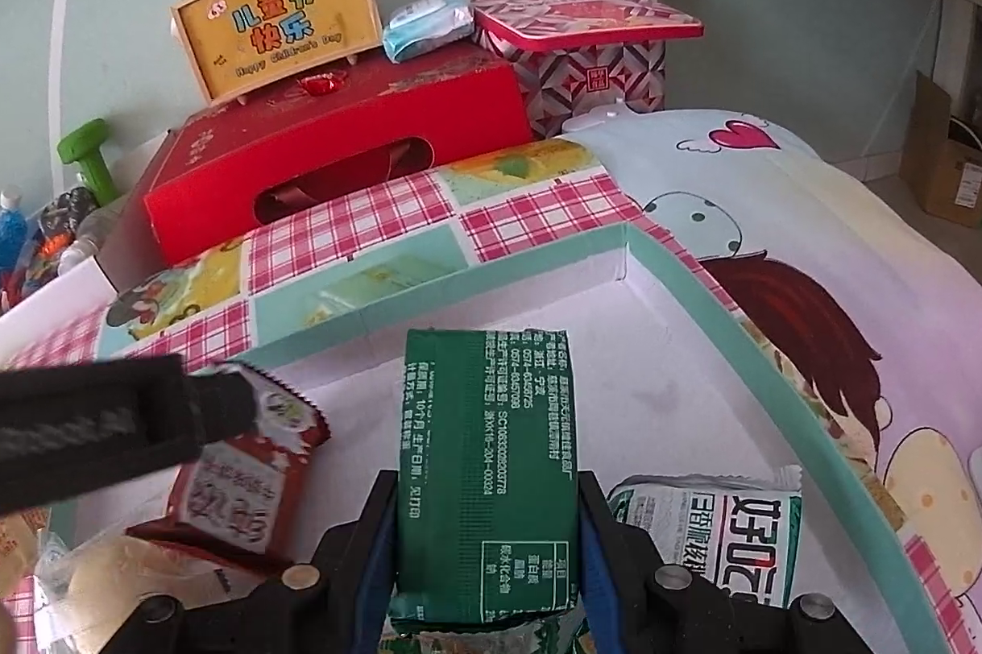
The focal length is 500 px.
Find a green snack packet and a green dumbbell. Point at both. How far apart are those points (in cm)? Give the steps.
Green snack packet: at (486, 427), depth ~ 10.9 cm
Green dumbbell: at (79, 147), depth ~ 40.6 cm
Offset in the image plane ~ 54.3 cm
Depth offset = 40.6 - 10.9 = 29.7 cm
Total distance = sqrt(offset in the image plane**2 + depth offset**2) = sqrt(54.3**2 + 29.7**2) = 61.9 cm
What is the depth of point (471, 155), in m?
0.39
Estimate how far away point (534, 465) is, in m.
0.10
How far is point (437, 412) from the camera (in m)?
0.11
